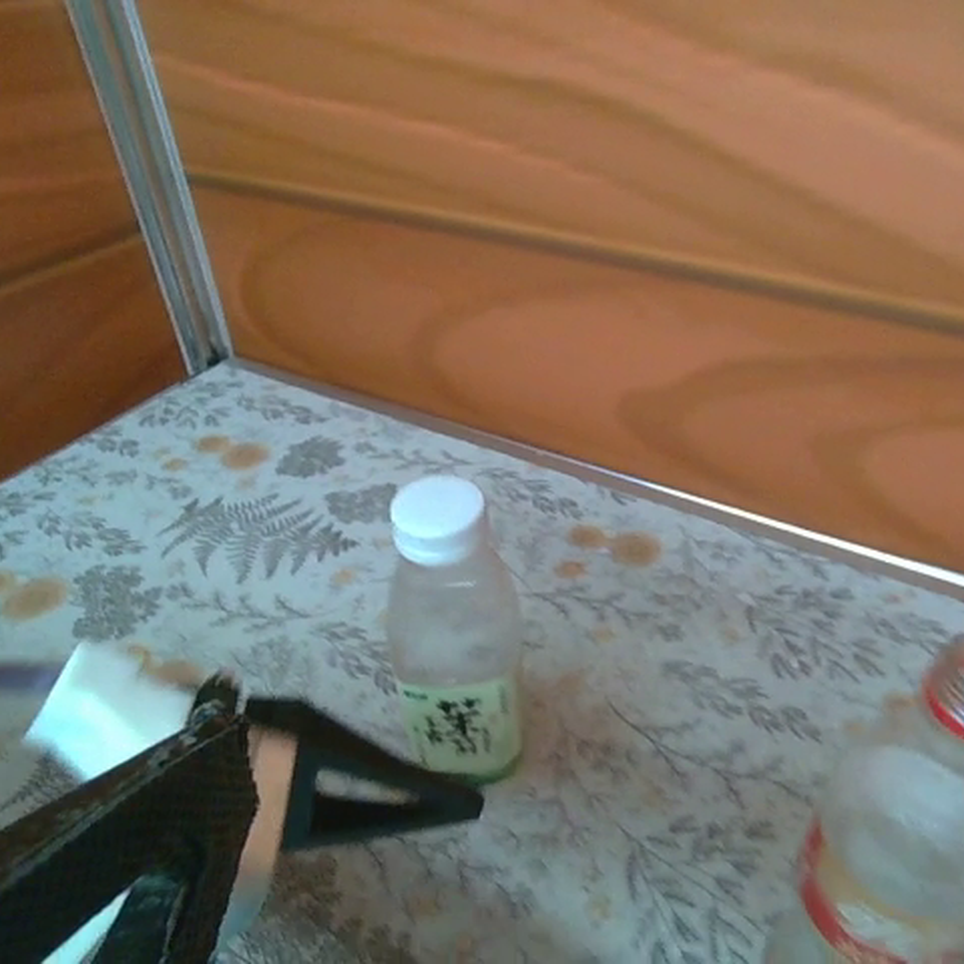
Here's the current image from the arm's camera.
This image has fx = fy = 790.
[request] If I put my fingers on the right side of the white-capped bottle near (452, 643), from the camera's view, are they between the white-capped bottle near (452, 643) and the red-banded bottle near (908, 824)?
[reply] Yes.
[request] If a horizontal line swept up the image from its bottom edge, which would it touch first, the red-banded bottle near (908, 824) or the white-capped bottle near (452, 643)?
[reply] The red-banded bottle.
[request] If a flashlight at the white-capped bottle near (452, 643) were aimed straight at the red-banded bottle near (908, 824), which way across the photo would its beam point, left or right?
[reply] Right.
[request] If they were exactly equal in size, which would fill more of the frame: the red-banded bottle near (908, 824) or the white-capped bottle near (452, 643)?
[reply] The red-banded bottle.
